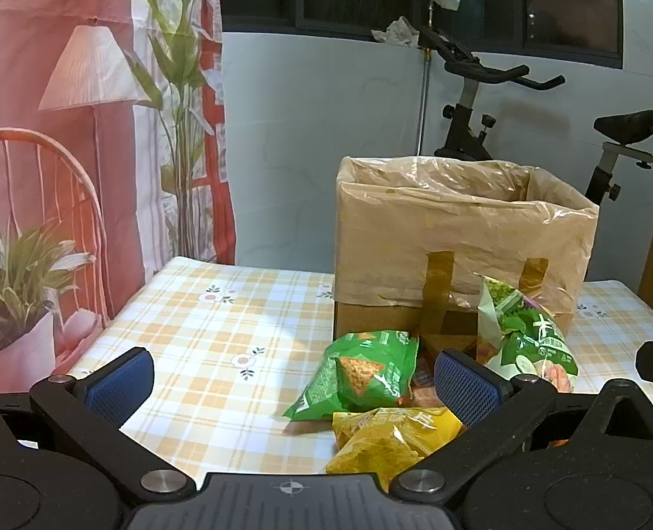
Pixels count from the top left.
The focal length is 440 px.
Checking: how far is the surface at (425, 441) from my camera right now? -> Approximately 30.7 centimeters.
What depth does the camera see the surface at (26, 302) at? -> Its depth is about 44.7 centimeters.
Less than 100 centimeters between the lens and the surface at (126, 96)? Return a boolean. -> True
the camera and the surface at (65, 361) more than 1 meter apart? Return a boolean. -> False
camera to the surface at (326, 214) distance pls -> That's 170.7 centimeters.
